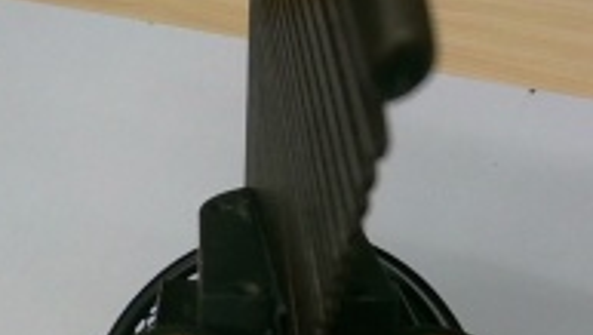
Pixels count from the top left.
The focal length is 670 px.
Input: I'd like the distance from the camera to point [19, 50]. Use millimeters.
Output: 384 millimeters
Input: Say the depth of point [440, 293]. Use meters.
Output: 0.245 meters
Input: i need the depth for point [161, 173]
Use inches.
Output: 12.1 inches
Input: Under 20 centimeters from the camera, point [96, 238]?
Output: no
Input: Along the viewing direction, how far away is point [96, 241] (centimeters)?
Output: 29.5 centimeters
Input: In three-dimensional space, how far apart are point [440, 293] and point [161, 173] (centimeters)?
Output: 13.7 centimeters
